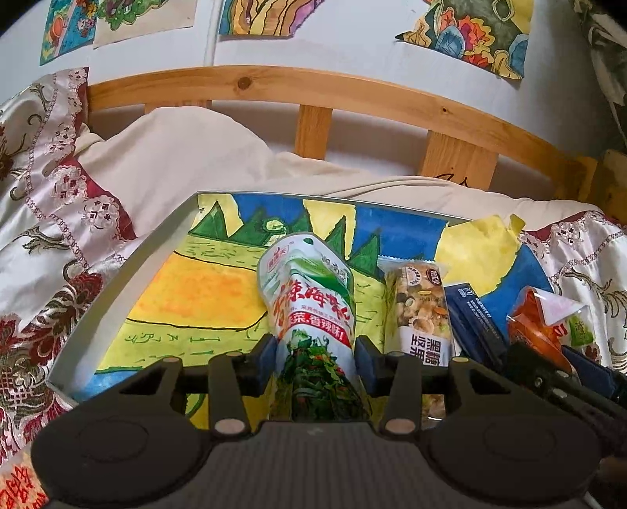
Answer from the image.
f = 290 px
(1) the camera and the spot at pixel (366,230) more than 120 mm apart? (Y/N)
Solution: Y
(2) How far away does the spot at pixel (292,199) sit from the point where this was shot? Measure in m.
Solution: About 0.297 m.
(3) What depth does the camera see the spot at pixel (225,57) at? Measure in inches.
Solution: 14.5 in or so.
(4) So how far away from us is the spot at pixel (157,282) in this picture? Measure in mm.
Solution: Somewhere near 226 mm.
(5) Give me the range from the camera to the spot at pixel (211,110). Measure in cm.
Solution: About 36.4 cm from the camera.
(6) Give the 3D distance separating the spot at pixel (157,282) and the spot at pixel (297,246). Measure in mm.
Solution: I get 136 mm.
